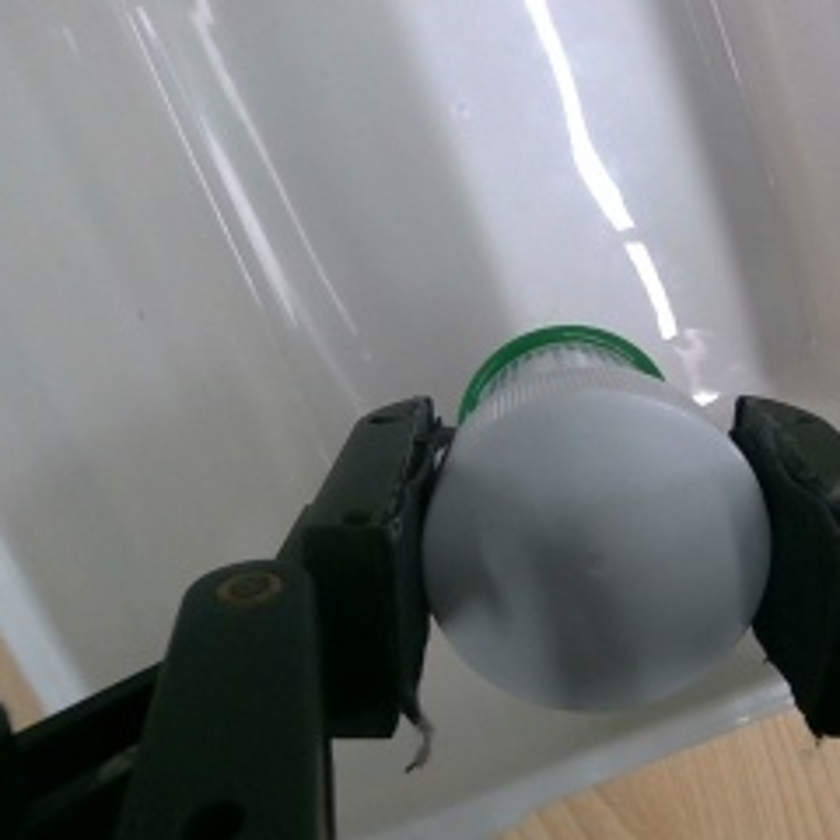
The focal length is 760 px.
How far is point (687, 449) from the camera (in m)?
0.08
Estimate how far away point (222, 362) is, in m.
0.22
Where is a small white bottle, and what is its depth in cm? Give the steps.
Pixel: (593, 537)
Endpoints: (461, 653), (701, 413)
Size in pixels = √((701 - 461)² + (653 - 413)²) = 339 px
Physical size ≈ 3.9 cm
Depth = focal length × physical size / size in pixels = 760 × 3.9 / 339 = 8.7 cm
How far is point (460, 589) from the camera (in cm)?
8.7
